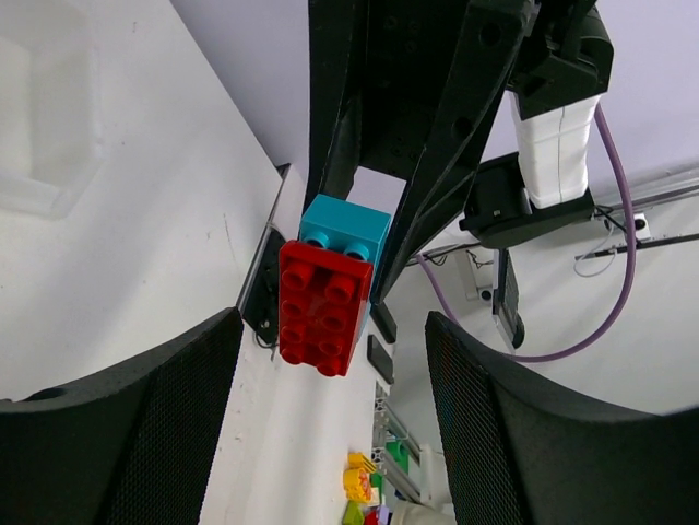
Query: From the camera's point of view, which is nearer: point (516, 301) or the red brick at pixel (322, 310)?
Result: The red brick at pixel (322, 310).
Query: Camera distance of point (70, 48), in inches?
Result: About 14.9 inches.
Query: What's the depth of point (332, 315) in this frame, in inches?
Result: About 6.1 inches.
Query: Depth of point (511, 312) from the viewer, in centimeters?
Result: About 96.2 centimeters.
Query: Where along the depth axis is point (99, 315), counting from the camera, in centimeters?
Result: About 41.2 centimeters.
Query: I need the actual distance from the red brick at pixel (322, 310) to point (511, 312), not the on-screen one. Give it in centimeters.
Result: About 89.2 centimeters.
